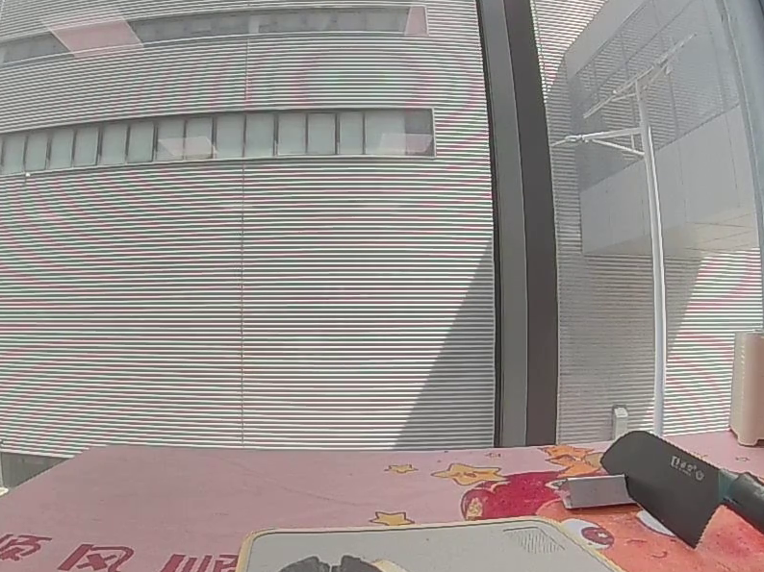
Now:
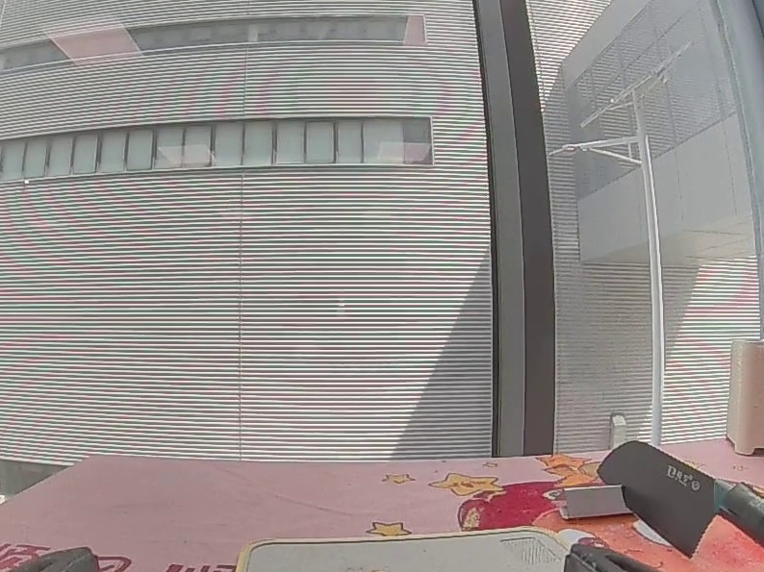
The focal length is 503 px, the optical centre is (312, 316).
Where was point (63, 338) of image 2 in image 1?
[66, 331]
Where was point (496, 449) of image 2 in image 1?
[499, 440]
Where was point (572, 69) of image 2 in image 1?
[574, 61]
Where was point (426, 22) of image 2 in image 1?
[428, 13]
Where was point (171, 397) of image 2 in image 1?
[174, 389]
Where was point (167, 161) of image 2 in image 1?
[169, 153]
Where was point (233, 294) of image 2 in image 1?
[235, 286]
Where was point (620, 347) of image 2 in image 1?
[622, 339]
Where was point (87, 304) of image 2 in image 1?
[88, 296]
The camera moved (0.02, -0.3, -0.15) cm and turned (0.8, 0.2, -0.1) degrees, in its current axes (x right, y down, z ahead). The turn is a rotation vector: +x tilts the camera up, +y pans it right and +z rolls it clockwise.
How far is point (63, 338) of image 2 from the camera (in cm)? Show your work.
Match in image 1: (66, 331)
Lens distortion: too large to triangulate
Depth by eye ≈ 111.0 cm
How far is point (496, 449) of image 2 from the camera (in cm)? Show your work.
Match in image 1: (499, 440)
Lens distortion: too large to triangulate
Depth by eye ≈ 106.1 cm
